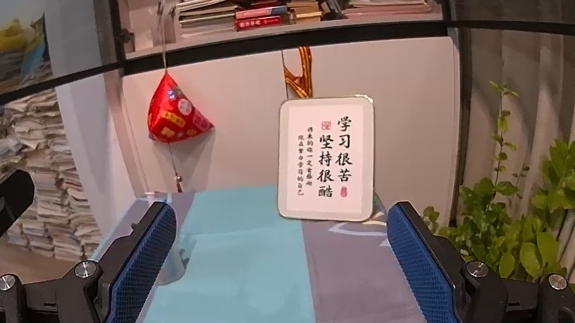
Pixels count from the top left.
(1) Who's farther from the camera here, the green plant or the red bag?
Solution: The red bag, I'd say.
(2) Looking at the framed sign, how wide is it? Roughly is fine.
Solution: I'd put it at 19 cm.
(3) Report the depth value at the framed sign. Roughly is fine.
Solution: Somewhere near 60 cm.
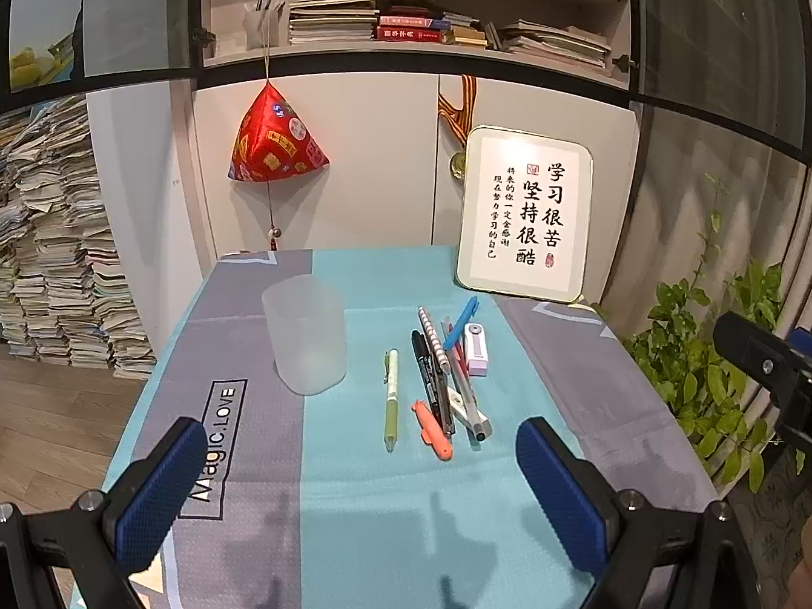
(4) Who's farther from the camera here, the orange marker or the white eraser at pixel (474, 338)?
Solution: The white eraser, I'd say.
(5) Looking at the frosted cup at pixel (320, 355), how wide is it? Roughly is fine.
Solution: I'd put it at 7 cm.
(6) Report the depth value at the blue pen at pixel (471, 309). Roughly is fine.
Solution: Somewhere near 46 cm.
